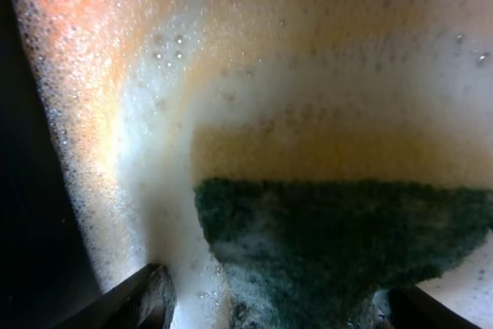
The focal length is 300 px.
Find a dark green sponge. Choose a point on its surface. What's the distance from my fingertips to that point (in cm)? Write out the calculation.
Where the fingertips would meet: pixel (265, 272), depth: about 9.5 cm
Dark green sponge: pixel (342, 238), depth: about 7.3 cm
Ahead = object depth - fingertip depth = 7.3 - 9.5 = -2.2 cm
Right of the fingertips: about 1.9 cm
Down from the fingertips: about -1.6 cm
Straight-line distance = sqrt(ahead^2 + right^2 + down^2) = sqrt((-2.2)^2 + 1.9^2 + (-1.6)^2) = 3.3 cm
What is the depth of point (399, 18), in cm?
5.5
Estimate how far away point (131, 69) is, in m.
0.06
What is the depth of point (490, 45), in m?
0.06
